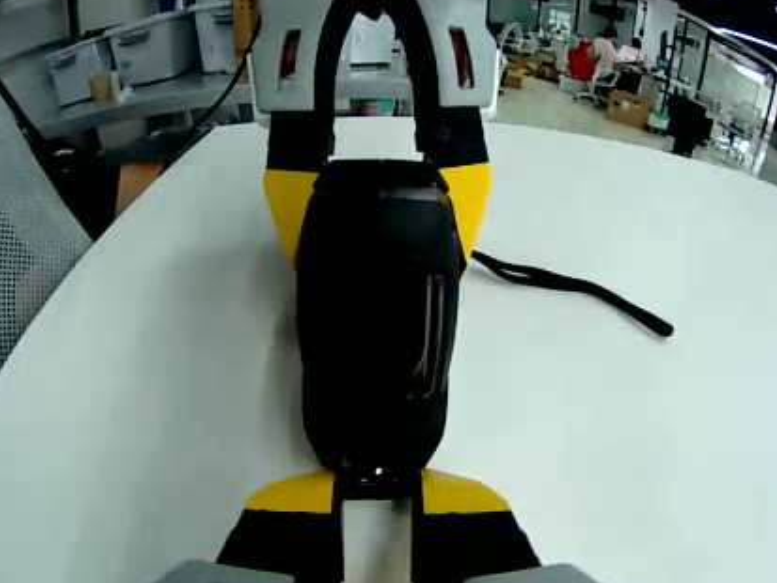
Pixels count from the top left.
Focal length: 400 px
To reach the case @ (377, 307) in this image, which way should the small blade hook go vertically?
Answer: Up
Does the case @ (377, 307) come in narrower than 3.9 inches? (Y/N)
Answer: Y
